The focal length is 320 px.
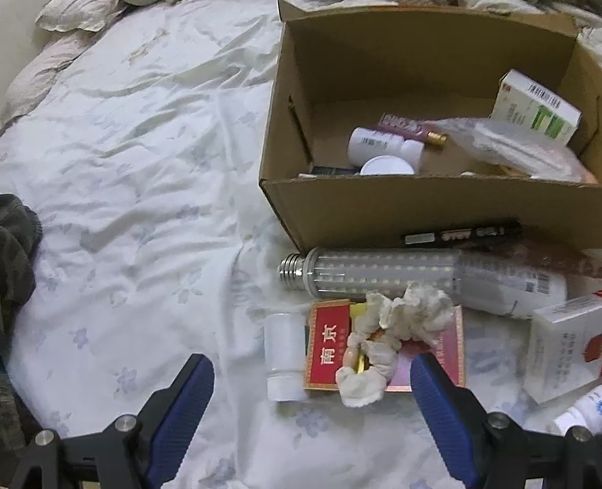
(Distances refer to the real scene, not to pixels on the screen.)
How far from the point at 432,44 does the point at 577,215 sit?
19.1 centimetres

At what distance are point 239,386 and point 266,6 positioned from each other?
63.8cm

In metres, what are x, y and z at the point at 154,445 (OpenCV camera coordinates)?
(-0.038, 0.050, 0.062)

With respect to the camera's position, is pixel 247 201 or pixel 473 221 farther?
pixel 247 201

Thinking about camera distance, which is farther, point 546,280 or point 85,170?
point 85,170

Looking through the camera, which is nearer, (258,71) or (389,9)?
(389,9)

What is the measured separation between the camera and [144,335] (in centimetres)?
22.7

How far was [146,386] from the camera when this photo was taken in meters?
0.205

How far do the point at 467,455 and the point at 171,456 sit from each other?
0.079m

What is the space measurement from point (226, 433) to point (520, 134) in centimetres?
30.5

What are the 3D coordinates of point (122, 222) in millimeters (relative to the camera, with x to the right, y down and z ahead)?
(-189, -26, 295)

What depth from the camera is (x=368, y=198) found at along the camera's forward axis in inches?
6.03

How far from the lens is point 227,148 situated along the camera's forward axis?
28.1cm

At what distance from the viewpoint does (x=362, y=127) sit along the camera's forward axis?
0.280 metres

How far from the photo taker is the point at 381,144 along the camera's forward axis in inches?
9.06

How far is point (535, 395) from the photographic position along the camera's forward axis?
5.55 inches

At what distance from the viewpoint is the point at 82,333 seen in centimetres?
24.0

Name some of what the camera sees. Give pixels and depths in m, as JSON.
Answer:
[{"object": "small white vial", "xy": [283, 358], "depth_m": 0.180}, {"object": "bed sheet", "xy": [132, 179], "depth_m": 0.327}, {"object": "crumpled tissue", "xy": [392, 332], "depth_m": 0.152}, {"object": "cardboard box", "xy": [454, 215], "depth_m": 0.159}, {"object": "long LED bulb", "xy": [377, 271], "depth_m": 0.175}, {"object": "red cigarette pack", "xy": [329, 352], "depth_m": 0.175}]
